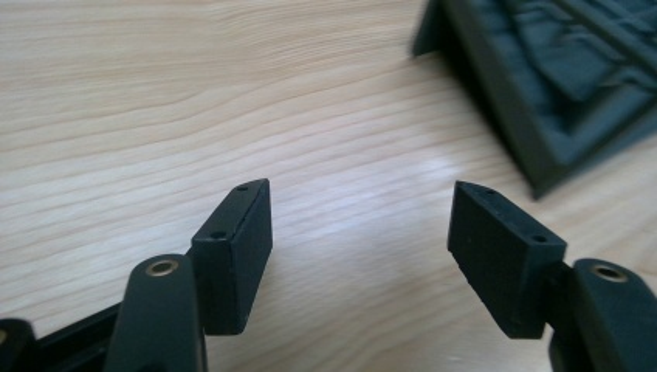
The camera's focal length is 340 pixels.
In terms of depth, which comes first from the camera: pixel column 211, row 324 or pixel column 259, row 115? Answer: pixel column 211, row 324
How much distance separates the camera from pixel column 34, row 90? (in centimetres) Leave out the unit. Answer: 13.5
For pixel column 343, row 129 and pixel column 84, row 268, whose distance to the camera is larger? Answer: pixel column 343, row 129
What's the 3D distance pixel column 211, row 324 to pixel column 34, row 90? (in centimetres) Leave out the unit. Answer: 13.3
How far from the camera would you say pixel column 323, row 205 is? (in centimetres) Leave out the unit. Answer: 12.5
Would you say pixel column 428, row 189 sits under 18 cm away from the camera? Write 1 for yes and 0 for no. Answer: 1
